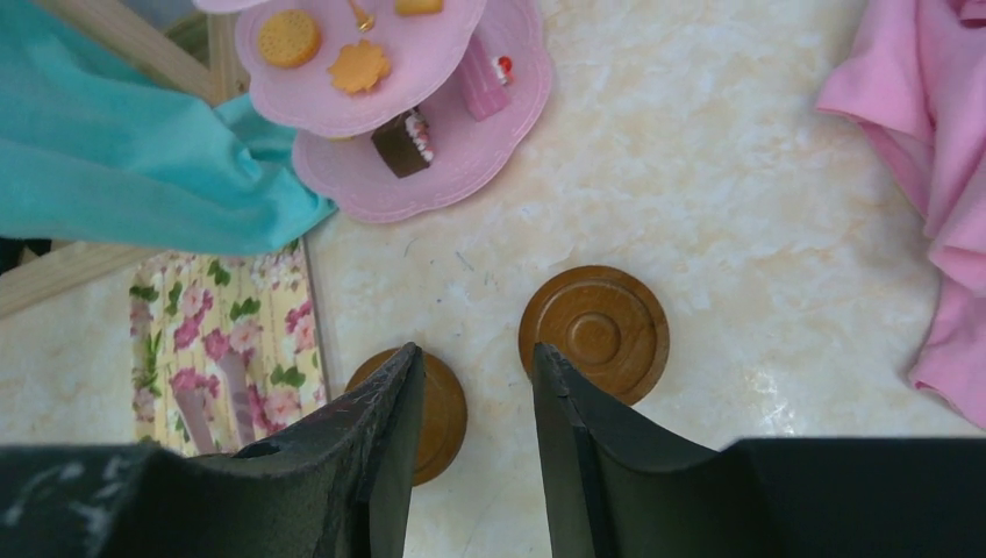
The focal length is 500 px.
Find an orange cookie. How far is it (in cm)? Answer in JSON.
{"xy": [288, 41], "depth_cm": 37.9}
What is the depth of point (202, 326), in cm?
49.2
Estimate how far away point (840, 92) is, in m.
0.323
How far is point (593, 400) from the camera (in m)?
0.097
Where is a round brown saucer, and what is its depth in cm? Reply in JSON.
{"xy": [593, 313], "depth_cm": 37.4}
